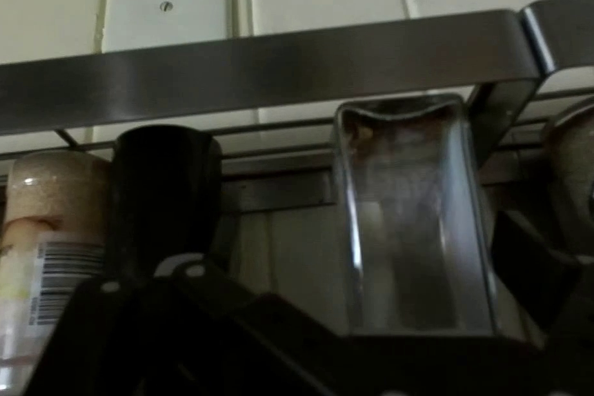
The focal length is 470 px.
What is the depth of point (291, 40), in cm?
14.4
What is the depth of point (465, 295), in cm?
14.0
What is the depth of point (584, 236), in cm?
17.5
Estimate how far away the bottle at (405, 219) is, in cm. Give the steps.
Real span ≈ 4.0 cm
Edge pixels: (345, 225), (479, 212)
Span in pixels = √((479 - 345)² + (225 - 212)²) = 135 px
Distance from the camera = focal length · real span / span in pixels = 470 · 4.0 / 135 = 13.9 cm
